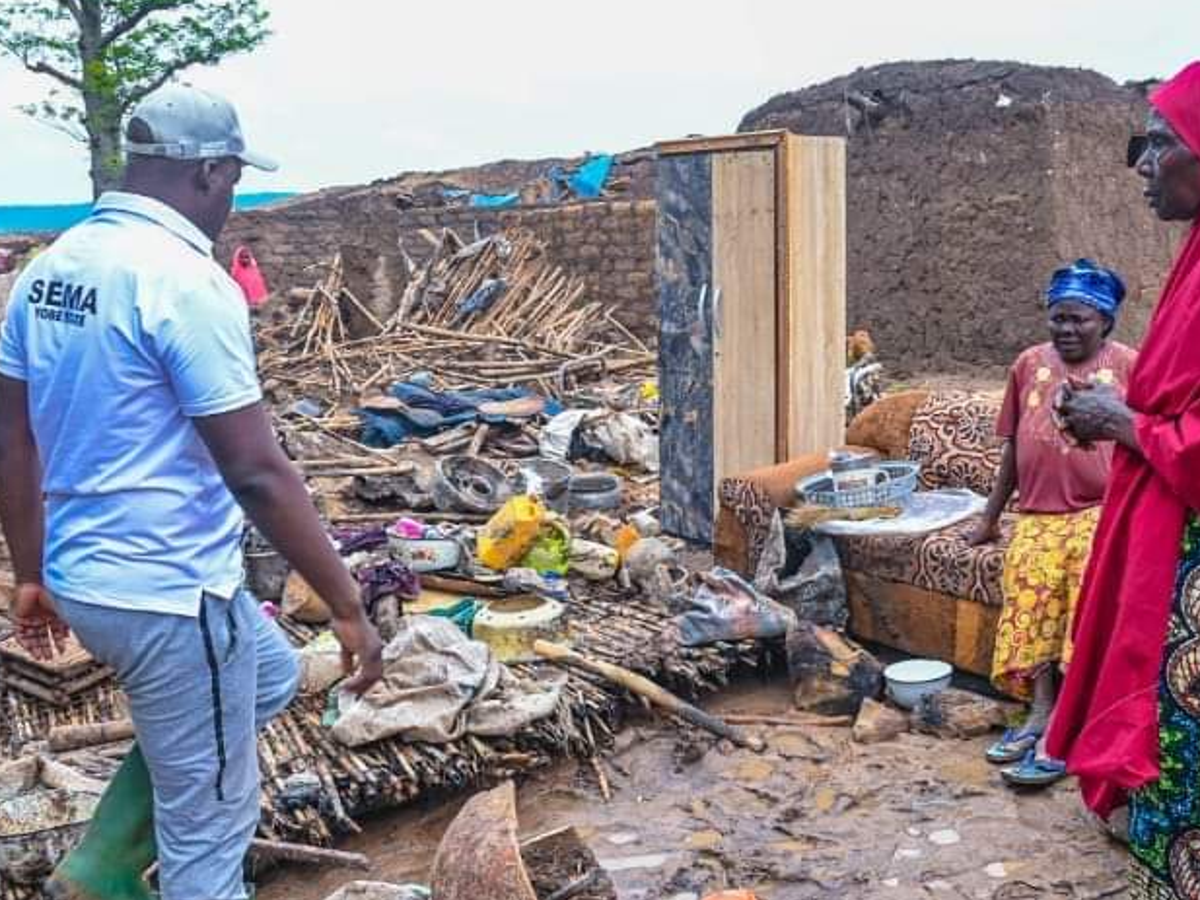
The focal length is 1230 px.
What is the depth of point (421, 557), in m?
5.44
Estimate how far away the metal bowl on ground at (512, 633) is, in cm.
471.5
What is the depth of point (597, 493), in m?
7.62
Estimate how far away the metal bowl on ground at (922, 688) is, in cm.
441.8
